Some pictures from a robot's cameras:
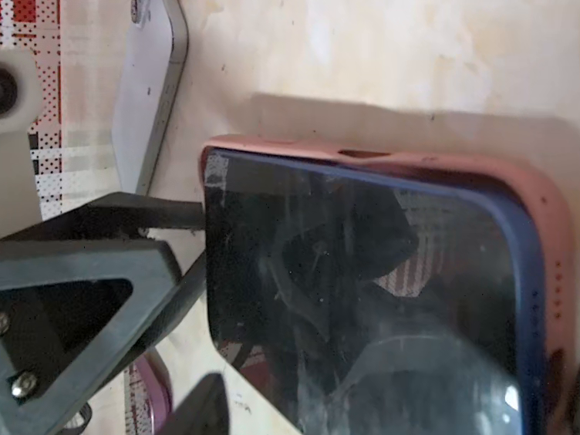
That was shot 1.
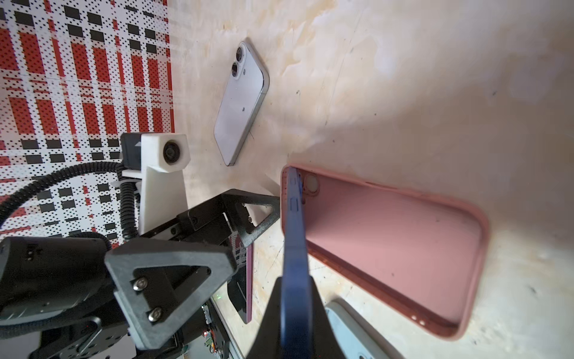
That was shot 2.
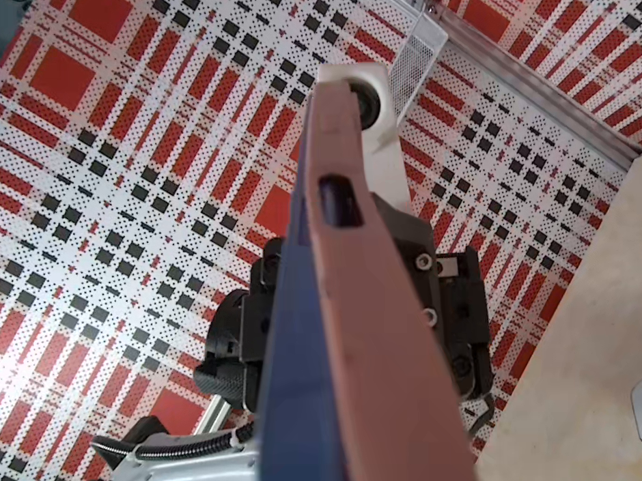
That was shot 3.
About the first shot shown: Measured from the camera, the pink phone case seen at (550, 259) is 9 cm away.
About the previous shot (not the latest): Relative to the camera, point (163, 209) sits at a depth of 19 cm.
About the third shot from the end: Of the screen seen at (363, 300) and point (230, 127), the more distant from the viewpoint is point (230, 127).
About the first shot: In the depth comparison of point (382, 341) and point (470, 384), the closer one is point (470, 384).
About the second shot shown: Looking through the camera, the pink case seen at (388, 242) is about 13 cm away.
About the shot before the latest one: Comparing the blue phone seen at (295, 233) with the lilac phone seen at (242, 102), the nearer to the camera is the blue phone.
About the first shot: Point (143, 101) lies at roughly 32 cm from the camera.
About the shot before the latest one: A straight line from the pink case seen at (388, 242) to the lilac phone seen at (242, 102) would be 21 cm long.
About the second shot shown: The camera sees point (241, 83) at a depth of 24 cm.
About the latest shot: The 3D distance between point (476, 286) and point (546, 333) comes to 60 cm.
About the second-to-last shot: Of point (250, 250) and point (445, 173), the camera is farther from point (250, 250).
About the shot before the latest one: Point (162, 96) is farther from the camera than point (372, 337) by 41 cm.
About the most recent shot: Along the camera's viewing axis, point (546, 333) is 70 cm out.
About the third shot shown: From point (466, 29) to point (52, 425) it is 90 cm.
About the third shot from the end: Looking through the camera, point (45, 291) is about 22 cm away.
